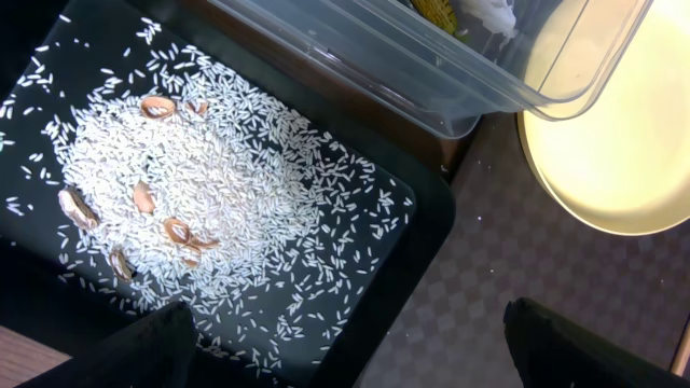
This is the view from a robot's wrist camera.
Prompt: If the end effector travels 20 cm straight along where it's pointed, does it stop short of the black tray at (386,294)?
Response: No.

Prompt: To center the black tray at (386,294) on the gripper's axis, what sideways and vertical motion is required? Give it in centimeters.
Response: Right by 2.7 cm, then down by 9.2 cm.

